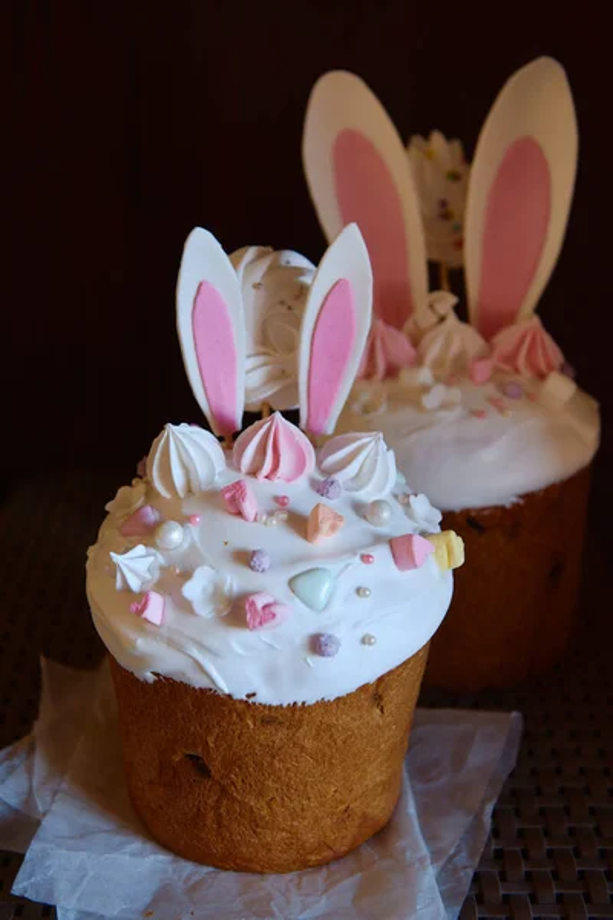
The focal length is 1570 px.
- In this picture, how far from the camera is the golden baked cake crust seen at (264, 768)? (Unit: cm)
= 45.0
- Work out which of the paper bunny ear topper seen at (520, 195) and the glazed easter cake seen at (267, 584) is closer to the camera.
= glazed easter cake
- Does the width of the pink tipped meringue seen at (275, 451) exceed 4 cm?
= No.
- To pick up the glazed easter cake seen at (267, 584), how wide is it across? (Unit: cm)
= 10.5
- Please tell me how long the paper bunny ear topper seen at (520, 195) is. (Unit: cm)
= 9.9
- I need the width of the paper bunny ear topper seen at (520, 195). (Unit: cm)
= 3.5
- Work out how far the white icing glaze seen at (290, 638) is from the camera's viewpoint. (Unit: cm)
= 42.7
- What would the glazed easter cake seen at (267, 584) measure tip to tip? (Unit: cm)
= 17.6
